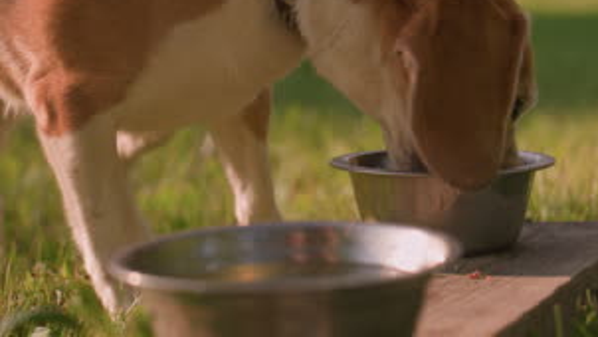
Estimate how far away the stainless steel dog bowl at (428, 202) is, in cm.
182.0
